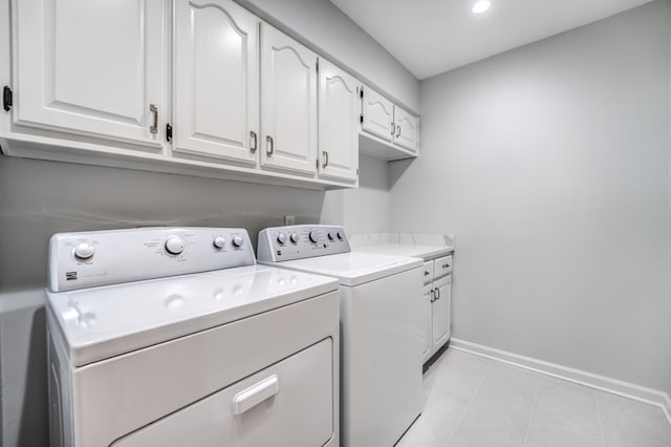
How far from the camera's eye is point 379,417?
4.32 feet

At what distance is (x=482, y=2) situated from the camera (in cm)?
179

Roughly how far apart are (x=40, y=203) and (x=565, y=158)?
294 centimetres

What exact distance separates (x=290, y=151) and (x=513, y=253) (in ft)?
6.41

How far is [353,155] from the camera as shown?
6.40 feet

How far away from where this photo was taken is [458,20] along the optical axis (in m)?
1.95

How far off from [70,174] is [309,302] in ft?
3.35

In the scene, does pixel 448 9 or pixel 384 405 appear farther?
pixel 448 9

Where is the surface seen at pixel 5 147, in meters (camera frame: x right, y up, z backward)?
(-1.02, 0.24, -0.90)

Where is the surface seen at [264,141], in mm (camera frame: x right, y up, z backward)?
(-343, 399, -1407)

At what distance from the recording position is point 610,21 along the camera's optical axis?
1933mm

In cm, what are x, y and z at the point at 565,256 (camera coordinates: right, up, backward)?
(168, -24, -212)

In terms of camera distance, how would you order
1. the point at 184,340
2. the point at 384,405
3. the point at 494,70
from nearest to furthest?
the point at 184,340
the point at 384,405
the point at 494,70

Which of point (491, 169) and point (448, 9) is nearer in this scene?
point (448, 9)

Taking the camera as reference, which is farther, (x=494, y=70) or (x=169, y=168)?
(x=494, y=70)

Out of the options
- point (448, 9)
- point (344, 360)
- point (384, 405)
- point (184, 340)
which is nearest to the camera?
point (184, 340)

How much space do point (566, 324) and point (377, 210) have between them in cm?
170

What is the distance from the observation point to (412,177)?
2.85m

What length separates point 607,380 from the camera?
1961 mm

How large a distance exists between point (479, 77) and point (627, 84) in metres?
0.95

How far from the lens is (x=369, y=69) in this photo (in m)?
2.08

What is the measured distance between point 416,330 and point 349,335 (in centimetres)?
63

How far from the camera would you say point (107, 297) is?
834 mm
